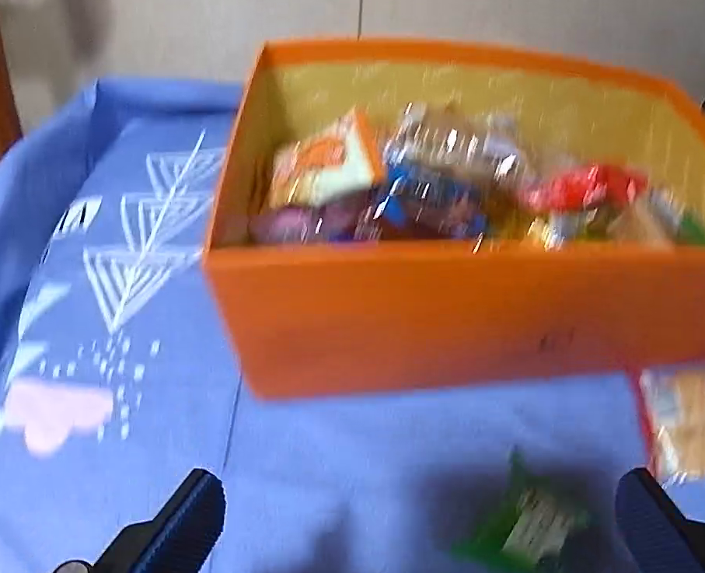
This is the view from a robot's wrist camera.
**Question:** camera to pixel (394, 483) distance pls
**Answer:** roughly 23.1 centimetres

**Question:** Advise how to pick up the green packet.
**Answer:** Grip it gently around the middle so the wrapper and contents are not crushed.

**Question:** What's the camera's distance to the small green packet at (524, 525)?
**Answer:** roughly 18.5 centimetres

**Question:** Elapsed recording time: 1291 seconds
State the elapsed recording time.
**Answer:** 1291 seconds

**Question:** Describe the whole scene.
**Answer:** An open orange box filled with assorted wrapped packets sits on a blue cloth printed with white and pink shapes. A green packet lies in front of the box, and a clear pack with a reddish edge is at the right. Two dark gripper fingers show at the bottom of the view.

**Question:** Pixel (329, 336) and pixel (182, 344): which is further from the camera?
**Answer:** pixel (182, 344)

**Question:** Is pixel (47, 187) at a shallower depth than pixel (301, 566)?
**Answer:** no

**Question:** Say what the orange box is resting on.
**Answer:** A blue printed cloth

